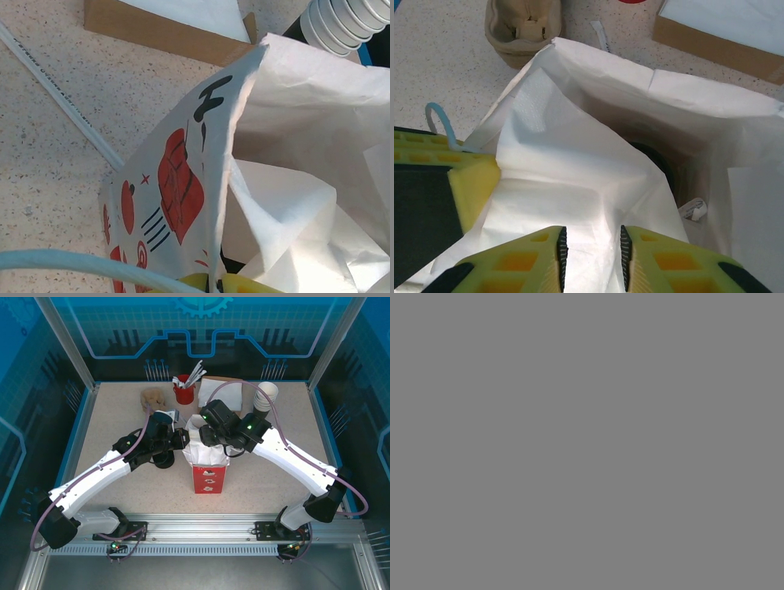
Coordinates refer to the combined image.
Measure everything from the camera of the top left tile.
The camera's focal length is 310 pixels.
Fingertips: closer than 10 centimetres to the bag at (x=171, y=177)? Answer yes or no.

yes

